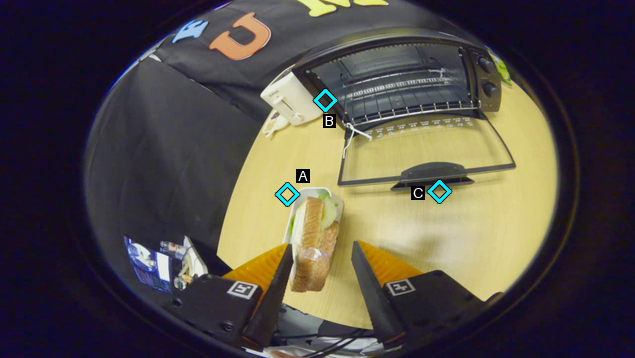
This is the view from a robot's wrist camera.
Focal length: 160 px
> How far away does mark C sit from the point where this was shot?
177 millimeters.
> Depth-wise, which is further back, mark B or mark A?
Mark A.
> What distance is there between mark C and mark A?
289 millimeters.
